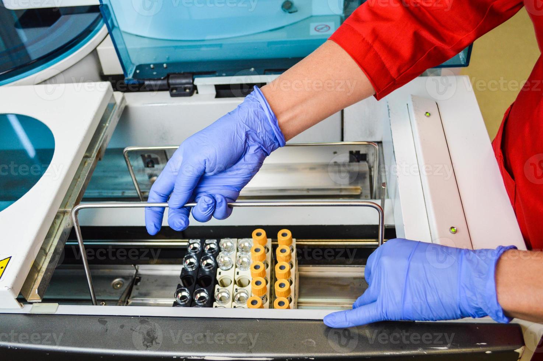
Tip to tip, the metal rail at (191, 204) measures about 0.338 m.
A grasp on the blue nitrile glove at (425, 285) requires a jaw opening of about 0.080 m.
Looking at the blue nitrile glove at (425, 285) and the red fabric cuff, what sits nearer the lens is the blue nitrile glove.
